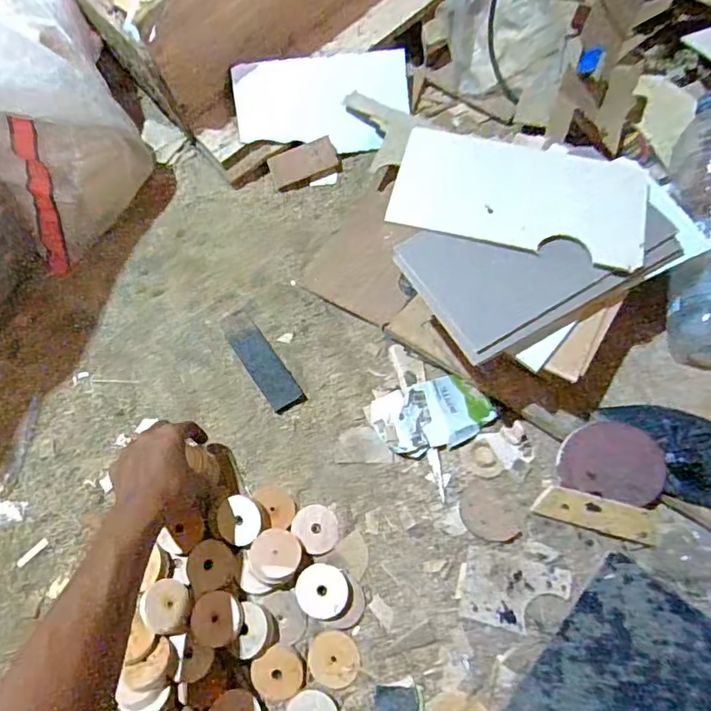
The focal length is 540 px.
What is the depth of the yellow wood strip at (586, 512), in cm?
56.1
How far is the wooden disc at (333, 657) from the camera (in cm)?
53.0
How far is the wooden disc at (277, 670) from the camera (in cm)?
52.7
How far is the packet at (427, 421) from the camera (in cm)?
61.7
